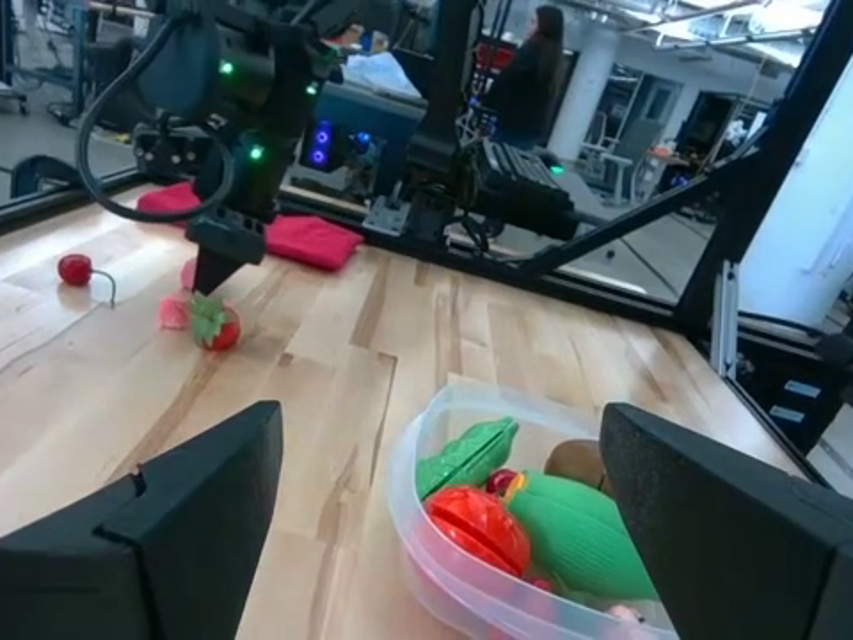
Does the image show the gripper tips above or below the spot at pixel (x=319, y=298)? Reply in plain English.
In the image, the gripper tips are below the spot at pixel (x=319, y=298).
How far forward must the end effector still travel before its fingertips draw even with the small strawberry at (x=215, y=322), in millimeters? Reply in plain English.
Counting only the direction the gripper points, the small strawberry at (x=215, y=322) is ahead of the jaw tips by 325 millimetres.
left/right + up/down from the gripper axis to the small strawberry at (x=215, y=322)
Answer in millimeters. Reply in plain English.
The in-plane displacement from the gripper axis to the small strawberry at (x=215, y=322) amounts to 149 millimetres to the left and 94 millimetres down.
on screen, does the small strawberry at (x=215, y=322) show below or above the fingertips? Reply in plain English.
In the picture, the small strawberry at (x=215, y=322) is above the fingertips.
